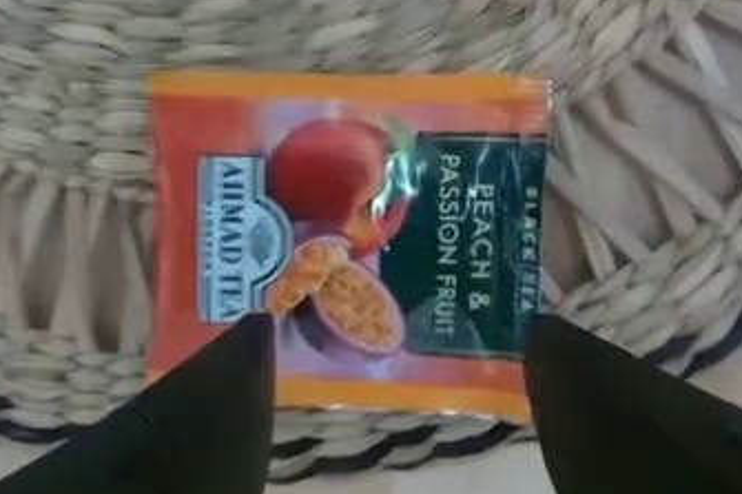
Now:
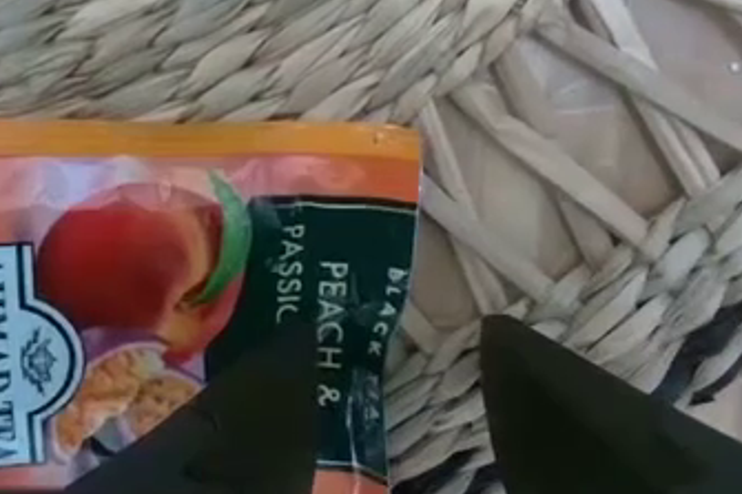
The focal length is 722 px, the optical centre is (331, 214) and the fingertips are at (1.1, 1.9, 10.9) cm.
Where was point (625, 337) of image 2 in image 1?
[704, 296]
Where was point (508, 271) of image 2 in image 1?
[618, 236]
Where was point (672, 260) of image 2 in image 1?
[741, 236]
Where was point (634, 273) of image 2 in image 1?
[713, 246]
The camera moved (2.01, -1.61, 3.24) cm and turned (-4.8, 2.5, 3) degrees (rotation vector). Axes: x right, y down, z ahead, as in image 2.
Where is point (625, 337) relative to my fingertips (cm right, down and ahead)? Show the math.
In image 1: (704, 296)
Lens distortion: small
With the camera's turn undone = (704, 296) rotated by (4.8, -2.5, -3) degrees = (665, 216)
Shift in y = 216 - 337 = -121 px
Pixels from centre = 216 - 214 = 2 px
Depth = (focal length * move down - pixels from centre * move ahead) / shift = (722 * (-1.61) - 2 * 3.24) / (-121) = (-1162.42 - 6.48) / (-121) = -1168.9 / (-121) = 9.7 cm
Right of the camera = (x - centre x) * depth / focal length = (625 - 331) * 9.7 / 722 = 3.9 cm
Down from the camera = (y - centre y) * depth / focal length = (337 - 214) * 9.7 / 722 = 1.7 cm
From the fingertips = (right, down, depth) - fingertips = (3.9, 1.7, 9.7) - (1.1, 1.9, 10.9) = (2.8, -0.2, -1.2) cm
Between the fingers? maybe
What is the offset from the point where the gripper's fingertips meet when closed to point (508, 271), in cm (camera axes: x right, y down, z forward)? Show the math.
In image 1: (618, 236)
Lens distortion: small
With the camera's turn undone = (618, 236) rotated by (4.8, -2.5, -3) degrees = (582, 162)
Shift in y = 162 - 271 = -109 px
Pixels from centre = 162 - 214 = -52 px
Depth = (focal length * move down - pixels from centre * move ahead) / shift = (722 * (-1.61) - (-52) * 3.24) / (-109) = (-1162.42 - (-168.48)) / (-109) = -993.94 / (-109) = 9.1 cm
Right of the camera = (x - centre x) * depth / focal length = (508 - 331) * 9.1 / 722 = 2.2 cm
Down from the camera = (y - centre y) * depth / focal length = (271 - 214) * 9.1 / 722 = 0.7 cm
From the fingertips = (right, down, depth) - fingertips = (2.2, 0.7, 9.1) - (1.1, 1.9, 10.9) = (1.1, -1.2, -1.8) cm
Between the fingers? maybe
